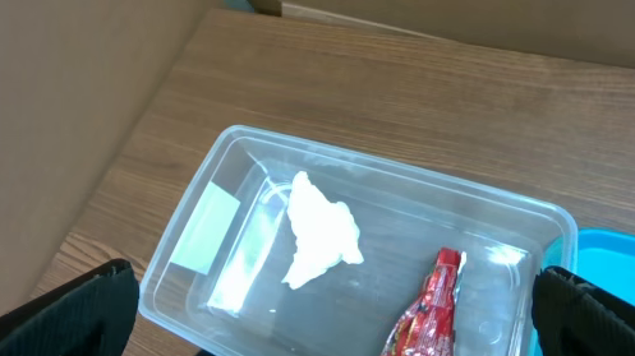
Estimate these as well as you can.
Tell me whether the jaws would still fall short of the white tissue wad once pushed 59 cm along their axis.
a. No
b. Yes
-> a. No
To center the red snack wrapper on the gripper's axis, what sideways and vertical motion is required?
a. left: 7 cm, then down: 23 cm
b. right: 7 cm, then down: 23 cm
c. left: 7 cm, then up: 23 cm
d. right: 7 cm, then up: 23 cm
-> b. right: 7 cm, then down: 23 cm
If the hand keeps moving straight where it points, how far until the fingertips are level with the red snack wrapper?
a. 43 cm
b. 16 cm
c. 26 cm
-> b. 16 cm
